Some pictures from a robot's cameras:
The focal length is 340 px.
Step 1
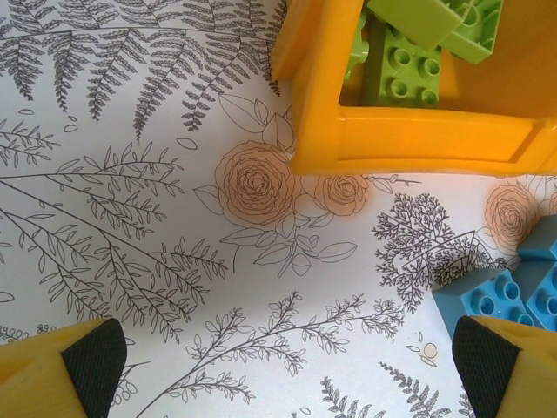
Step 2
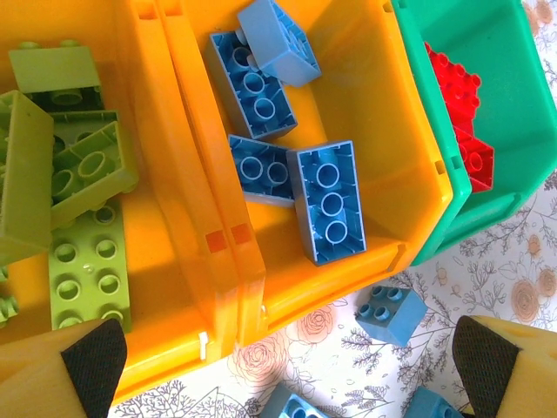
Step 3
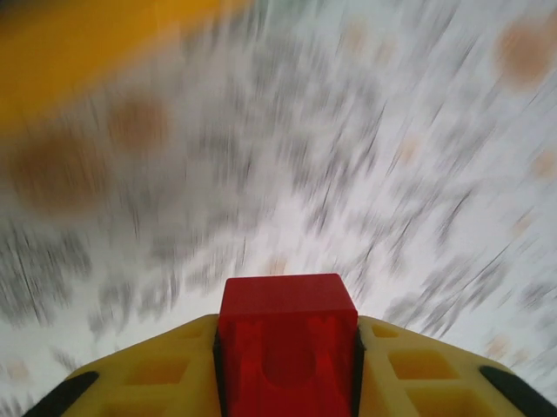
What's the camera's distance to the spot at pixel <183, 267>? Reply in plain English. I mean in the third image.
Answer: The spot at pixel <183, 267> sits about 168 mm away.
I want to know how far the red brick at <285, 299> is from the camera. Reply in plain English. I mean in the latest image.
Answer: Close to 80 mm.
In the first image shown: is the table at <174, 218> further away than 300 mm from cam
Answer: No.
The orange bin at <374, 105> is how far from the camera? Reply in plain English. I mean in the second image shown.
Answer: Roughly 194 mm from the viewpoint.
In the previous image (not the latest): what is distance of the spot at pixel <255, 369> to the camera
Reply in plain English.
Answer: About 201 mm from the camera.
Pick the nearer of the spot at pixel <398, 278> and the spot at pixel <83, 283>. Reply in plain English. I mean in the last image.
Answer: The spot at pixel <83, 283> is closer.
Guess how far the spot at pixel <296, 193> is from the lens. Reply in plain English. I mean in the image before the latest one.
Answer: Estimated at 186 mm.
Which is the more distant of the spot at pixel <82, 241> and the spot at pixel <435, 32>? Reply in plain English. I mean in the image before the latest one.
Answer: The spot at pixel <435, 32> is further.
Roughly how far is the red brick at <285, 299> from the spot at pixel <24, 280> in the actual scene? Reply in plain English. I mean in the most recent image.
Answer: Around 141 mm, point to point.
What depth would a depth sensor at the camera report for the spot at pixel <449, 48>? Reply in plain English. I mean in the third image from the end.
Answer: It's about 153 mm away.
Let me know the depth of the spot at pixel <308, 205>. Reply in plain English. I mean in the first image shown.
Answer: Depth: 160 mm.
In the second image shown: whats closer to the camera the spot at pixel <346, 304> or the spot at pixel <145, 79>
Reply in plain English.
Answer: The spot at pixel <145, 79> is nearer.
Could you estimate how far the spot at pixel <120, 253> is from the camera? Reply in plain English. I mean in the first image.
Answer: It's roughly 136 mm from the lens.
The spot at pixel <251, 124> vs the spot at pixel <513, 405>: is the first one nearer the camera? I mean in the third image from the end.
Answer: No.
